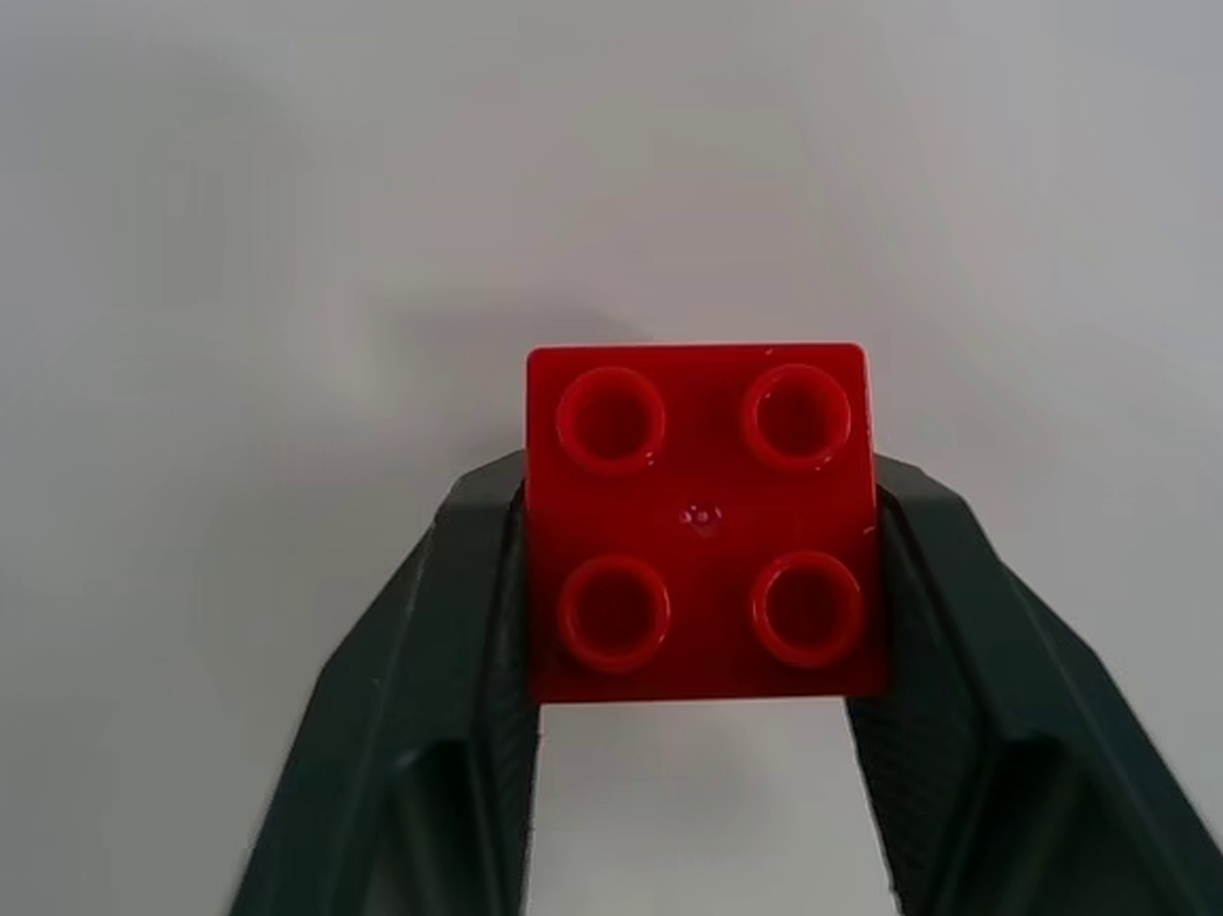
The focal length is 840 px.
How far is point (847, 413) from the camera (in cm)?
7.6
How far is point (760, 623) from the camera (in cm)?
7.3
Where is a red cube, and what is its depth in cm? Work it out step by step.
Location: (703, 525)
Opposite edges: (528, 525), (877, 517)
Span in the image = √((877 − 528)² + (525 − 517)²) = 349 px
True span ≈ 3.2 cm
Depth = focal length × true span / span in the image = 840 × 3.2 / 349 = 7.7 cm
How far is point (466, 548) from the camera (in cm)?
7.2
